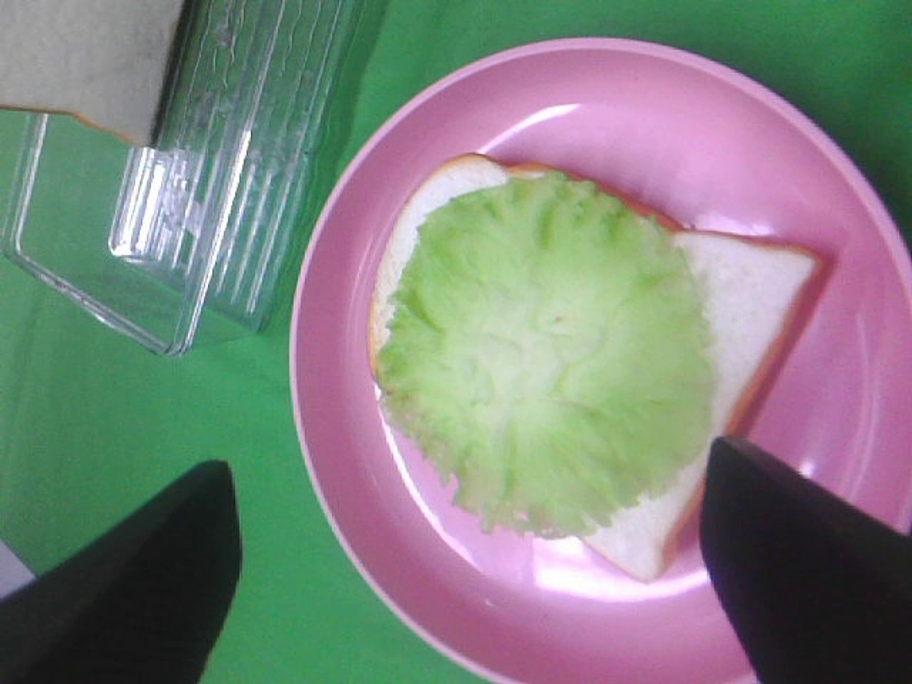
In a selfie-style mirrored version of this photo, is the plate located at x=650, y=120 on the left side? yes
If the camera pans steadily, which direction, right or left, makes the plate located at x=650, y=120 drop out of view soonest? left
